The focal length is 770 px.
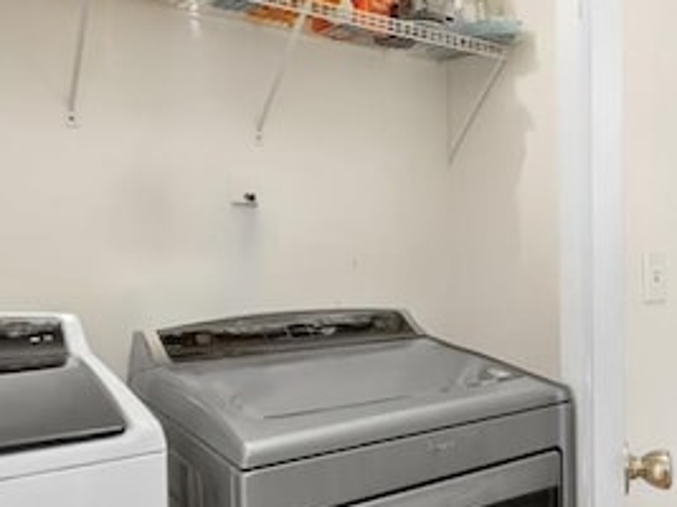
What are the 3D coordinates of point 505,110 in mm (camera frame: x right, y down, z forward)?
(431, -363, 1916)

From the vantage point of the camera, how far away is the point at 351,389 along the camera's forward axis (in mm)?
1348

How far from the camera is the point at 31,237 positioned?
1640 mm

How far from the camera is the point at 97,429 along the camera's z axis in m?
1.01

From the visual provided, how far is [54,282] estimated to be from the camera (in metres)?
1.65

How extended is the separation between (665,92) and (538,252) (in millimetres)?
474

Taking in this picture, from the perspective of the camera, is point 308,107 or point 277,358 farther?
point 308,107

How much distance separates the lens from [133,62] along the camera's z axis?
175 centimetres

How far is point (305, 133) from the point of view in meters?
1.93

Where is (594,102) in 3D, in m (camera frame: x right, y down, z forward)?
(0.41, -0.24, 1.17)

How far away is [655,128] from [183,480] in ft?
3.93

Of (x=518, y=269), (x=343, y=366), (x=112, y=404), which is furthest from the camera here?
(x=518, y=269)

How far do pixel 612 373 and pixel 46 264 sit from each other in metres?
1.11

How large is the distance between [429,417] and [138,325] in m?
0.74

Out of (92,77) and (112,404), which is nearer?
(112,404)

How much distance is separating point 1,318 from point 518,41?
4.08 ft

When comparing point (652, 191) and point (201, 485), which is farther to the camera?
point (652, 191)

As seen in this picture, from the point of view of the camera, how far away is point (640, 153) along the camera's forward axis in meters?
1.60

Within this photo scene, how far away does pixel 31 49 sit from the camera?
166 cm

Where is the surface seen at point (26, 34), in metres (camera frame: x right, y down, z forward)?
(-0.57, -0.42, 1.66)

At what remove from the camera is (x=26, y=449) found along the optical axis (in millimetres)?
954

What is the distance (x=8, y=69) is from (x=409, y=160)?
0.91 metres

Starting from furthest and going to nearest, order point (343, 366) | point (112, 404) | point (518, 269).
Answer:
1. point (518, 269)
2. point (343, 366)
3. point (112, 404)
